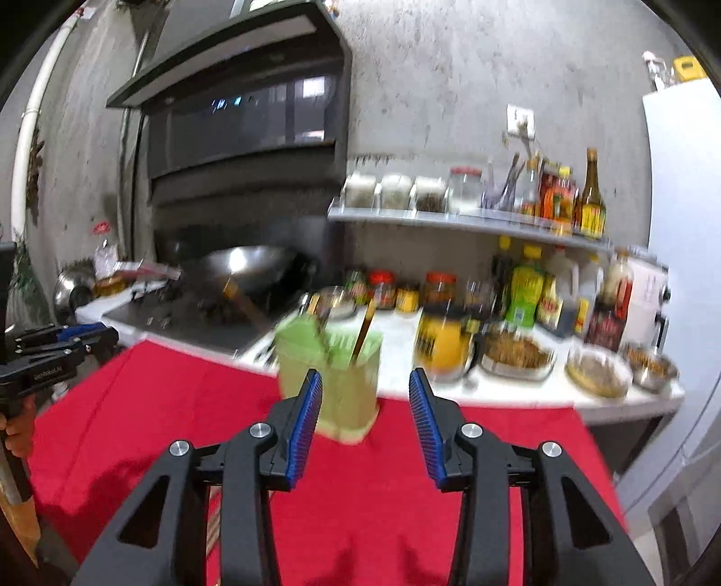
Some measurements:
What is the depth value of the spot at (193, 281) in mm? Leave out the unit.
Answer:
573
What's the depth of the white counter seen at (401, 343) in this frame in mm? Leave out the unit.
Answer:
647
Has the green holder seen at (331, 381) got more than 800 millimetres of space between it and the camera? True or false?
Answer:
False
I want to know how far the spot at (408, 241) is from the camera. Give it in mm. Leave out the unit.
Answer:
793
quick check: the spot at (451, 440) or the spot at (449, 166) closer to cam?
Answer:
spot at (451, 440)
